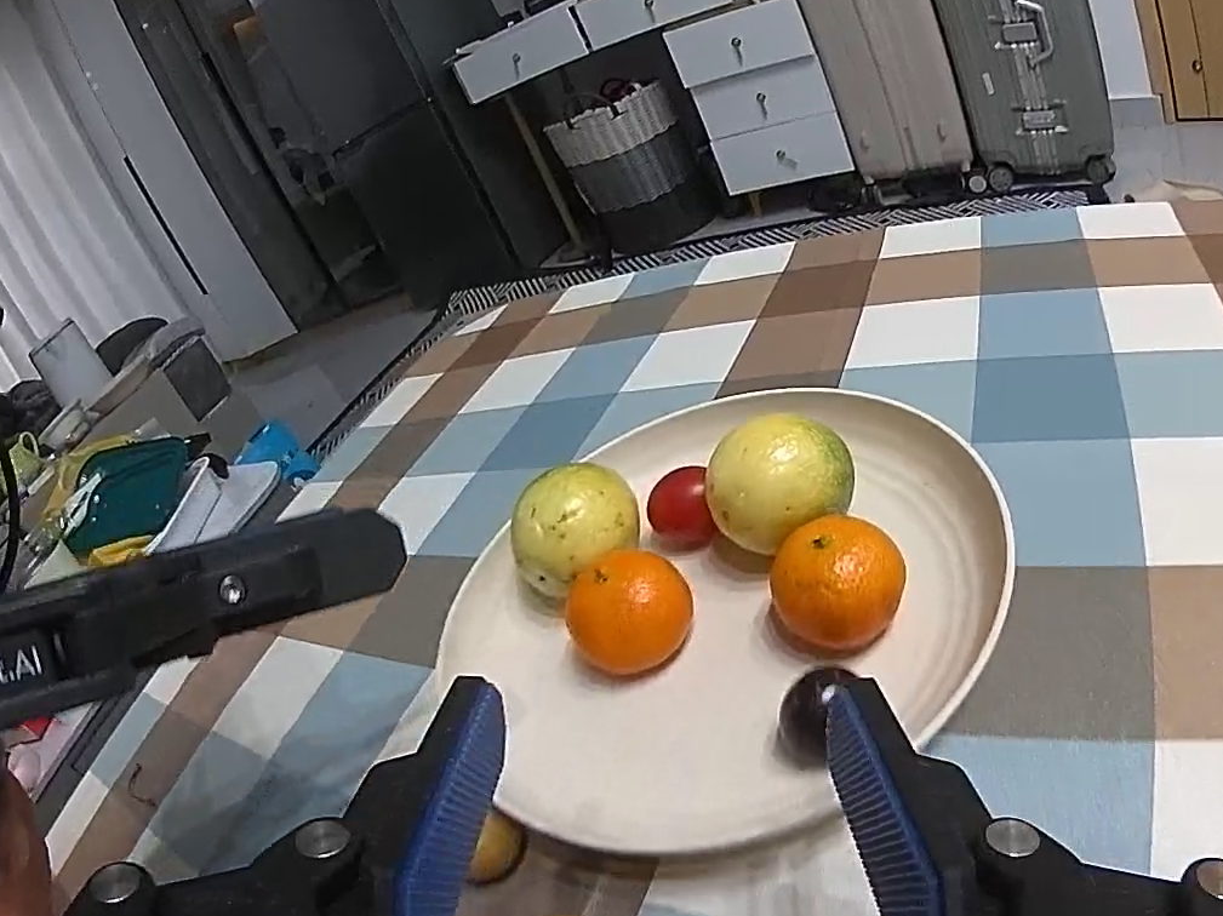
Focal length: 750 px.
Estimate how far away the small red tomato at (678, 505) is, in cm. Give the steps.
Actual span ~ 2.8 cm
Endpoints: (672, 471), (685, 546)
Span in pixels = sqrt((685 - 672)**2 + (546 - 471)**2) = 76 px
Depth = focal length * actual span / span in pixels = 750 * 2.8 / 76 = 27.6 cm
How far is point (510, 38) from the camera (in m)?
1.648
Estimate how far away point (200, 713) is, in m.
0.334
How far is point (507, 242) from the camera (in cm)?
215.5
